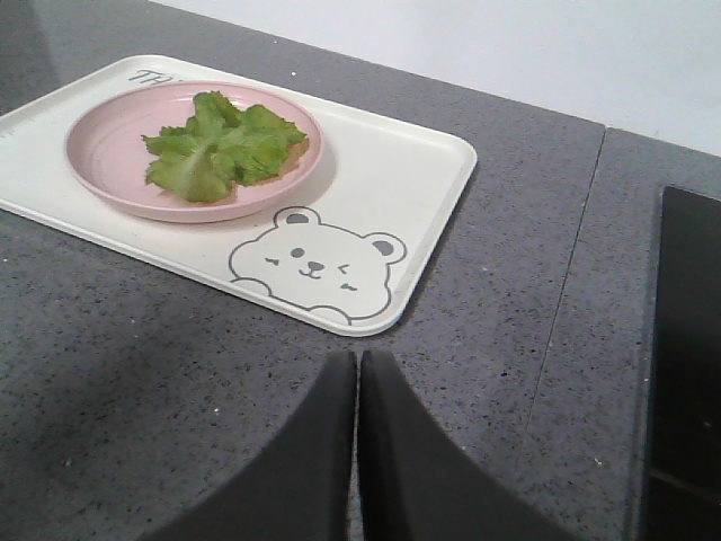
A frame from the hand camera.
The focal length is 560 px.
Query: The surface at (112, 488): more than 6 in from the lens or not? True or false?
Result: true
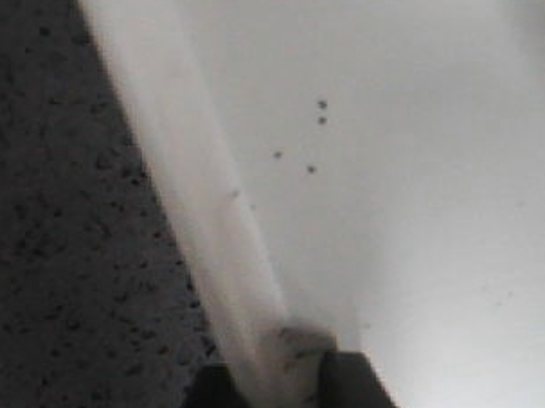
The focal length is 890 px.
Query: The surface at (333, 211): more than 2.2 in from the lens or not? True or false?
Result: true
